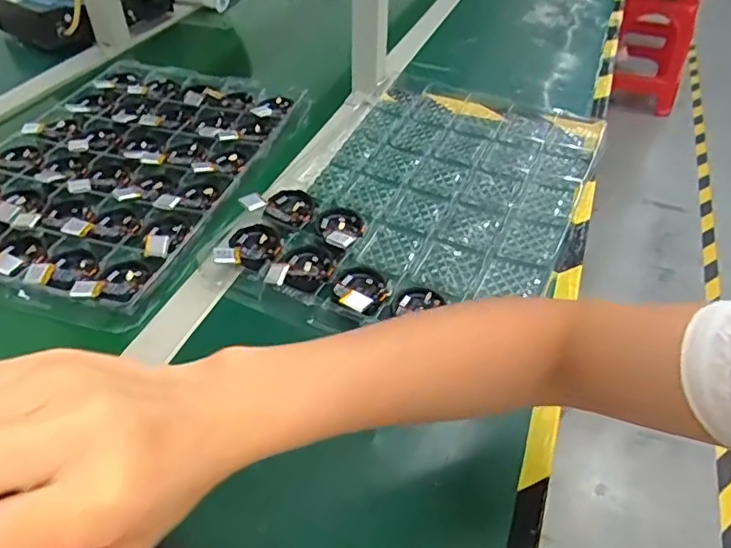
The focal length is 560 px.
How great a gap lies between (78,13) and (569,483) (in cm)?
120.6

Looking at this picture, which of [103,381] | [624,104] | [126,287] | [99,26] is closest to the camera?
[103,381]

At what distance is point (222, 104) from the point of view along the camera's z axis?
76.0cm

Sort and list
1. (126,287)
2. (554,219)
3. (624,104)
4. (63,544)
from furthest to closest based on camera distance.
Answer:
(624,104) > (554,219) > (126,287) > (63,544)

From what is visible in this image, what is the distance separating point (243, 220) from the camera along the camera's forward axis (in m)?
0.557

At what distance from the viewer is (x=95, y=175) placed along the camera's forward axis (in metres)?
0.647

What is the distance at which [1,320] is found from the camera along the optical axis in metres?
0.502

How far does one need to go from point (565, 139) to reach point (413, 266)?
0.998 feet

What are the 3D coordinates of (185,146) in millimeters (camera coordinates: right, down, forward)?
(-220, -156, 691)

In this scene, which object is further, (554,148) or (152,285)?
(554,148)

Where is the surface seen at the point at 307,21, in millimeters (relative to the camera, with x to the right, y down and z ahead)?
(-131, -571, 1275)

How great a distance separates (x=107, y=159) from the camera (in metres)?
0.670

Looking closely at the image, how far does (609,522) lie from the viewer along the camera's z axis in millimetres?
1128

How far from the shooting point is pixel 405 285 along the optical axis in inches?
20.08

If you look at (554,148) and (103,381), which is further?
(554,148)

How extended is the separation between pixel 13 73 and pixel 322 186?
70.2 centimetres

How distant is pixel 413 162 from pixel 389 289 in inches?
8.10

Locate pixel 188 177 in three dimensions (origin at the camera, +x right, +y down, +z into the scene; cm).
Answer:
(-19.9, -10.9, 63.6)

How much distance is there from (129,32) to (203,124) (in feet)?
1.098

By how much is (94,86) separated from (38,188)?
225mm

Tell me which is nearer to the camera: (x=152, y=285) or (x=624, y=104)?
(x=152, y=285)

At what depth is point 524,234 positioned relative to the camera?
1.888 feet

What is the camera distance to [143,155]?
0.658 metres
